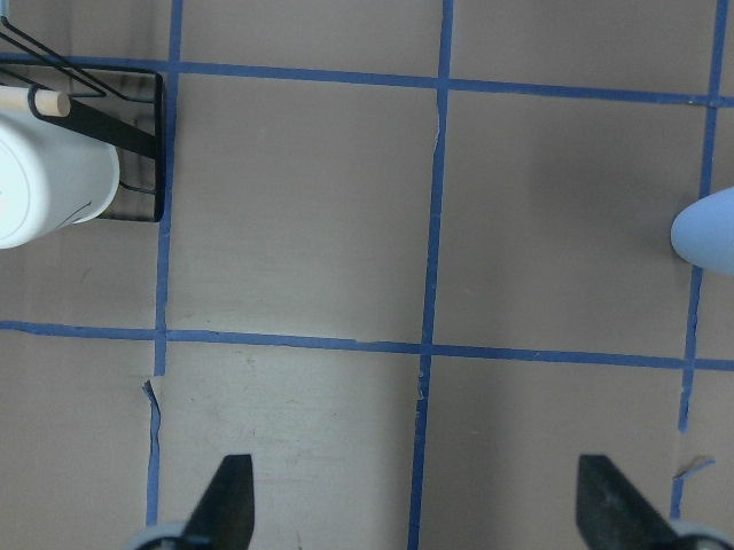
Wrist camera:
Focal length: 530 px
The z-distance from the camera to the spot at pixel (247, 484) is 14.0 cm.
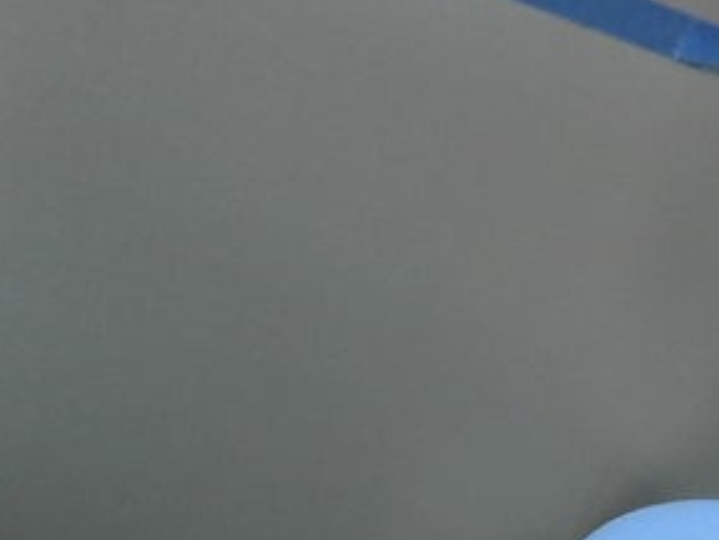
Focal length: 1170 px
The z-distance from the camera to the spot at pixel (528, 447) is 22.8 cm.
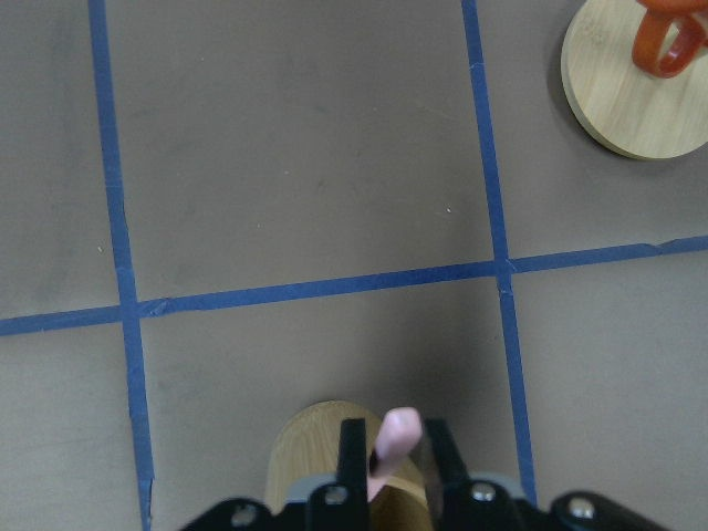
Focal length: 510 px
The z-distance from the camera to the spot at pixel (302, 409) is 32.0 cm.
